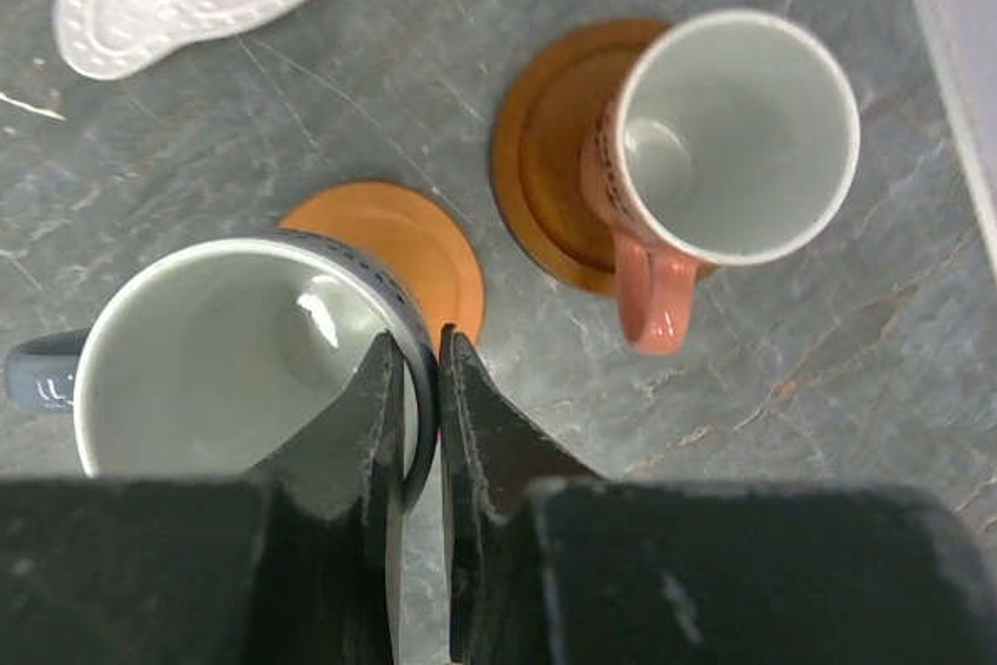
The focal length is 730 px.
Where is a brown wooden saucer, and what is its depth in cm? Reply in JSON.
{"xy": [379, 216], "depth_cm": 28.3}
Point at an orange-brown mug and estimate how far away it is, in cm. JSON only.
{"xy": [719, 154], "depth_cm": 25.3}
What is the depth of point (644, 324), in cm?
21.8
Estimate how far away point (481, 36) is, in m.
0.290
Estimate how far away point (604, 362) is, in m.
0.292
